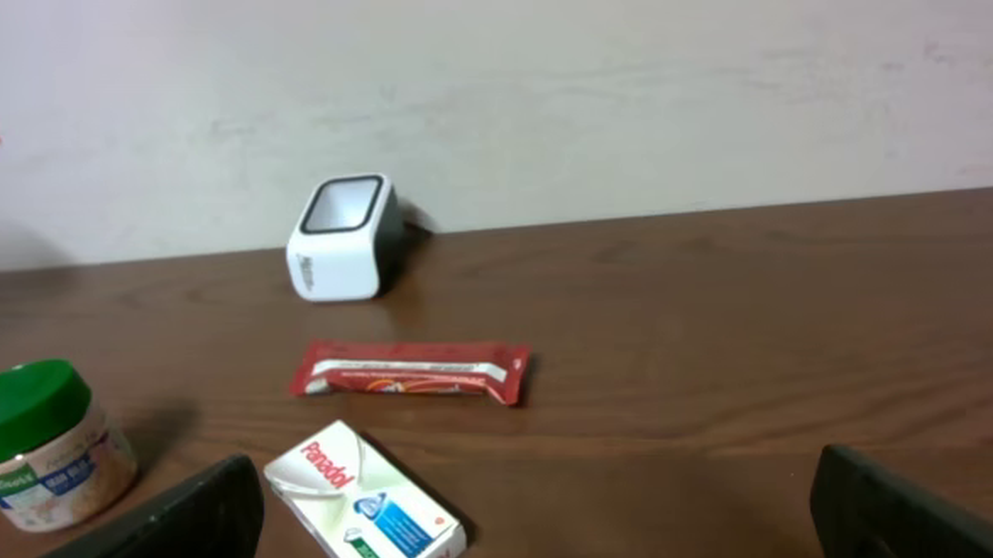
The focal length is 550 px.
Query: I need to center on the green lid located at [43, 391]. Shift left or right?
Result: Left.
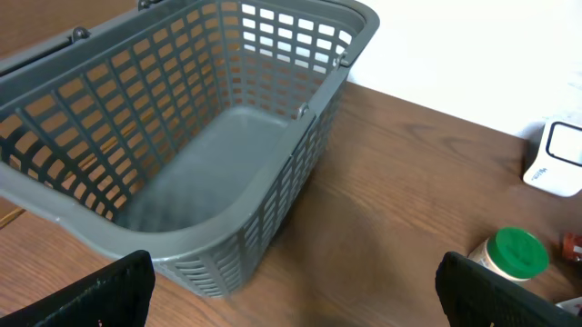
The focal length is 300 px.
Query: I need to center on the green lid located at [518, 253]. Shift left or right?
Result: Right.
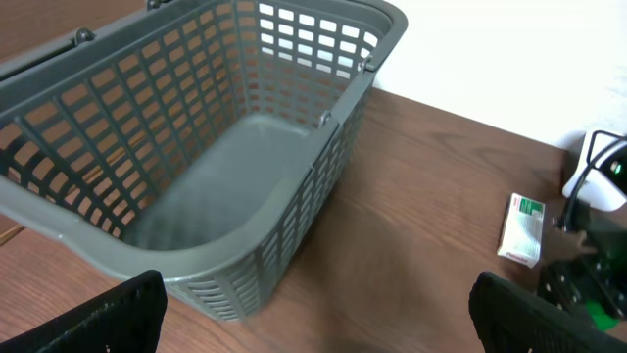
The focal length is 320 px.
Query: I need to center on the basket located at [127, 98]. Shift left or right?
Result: Left.
